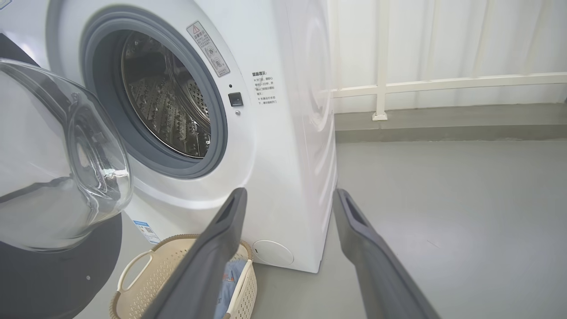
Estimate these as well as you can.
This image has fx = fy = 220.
From where the picture was taken, the spot at pixel <316, 126> is about 0.48 m away.
Looking at the spot at pixel <304, 168> and the spot at pixel <344, 169>, the one further back is the spot at pixel <344, 169>.
Relative to the camera, the spot at pixel <482, 277> sits at a depth of 0.48 m.
The photo places the spot at pixel <503, 299> at a depth of 0.44 m.
